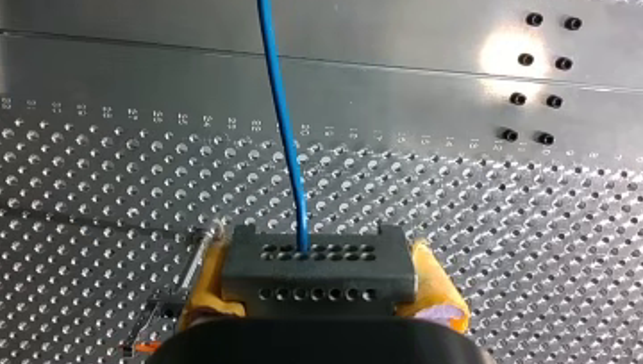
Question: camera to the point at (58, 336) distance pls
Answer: About 19.3 inches.

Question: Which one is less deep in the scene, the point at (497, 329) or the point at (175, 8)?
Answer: The point at (175, 8).

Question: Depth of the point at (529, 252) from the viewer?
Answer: About 18.8 inches.

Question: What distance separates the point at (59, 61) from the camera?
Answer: About 16.4 inches.

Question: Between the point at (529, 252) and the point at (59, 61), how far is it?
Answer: About 16.6 inches.

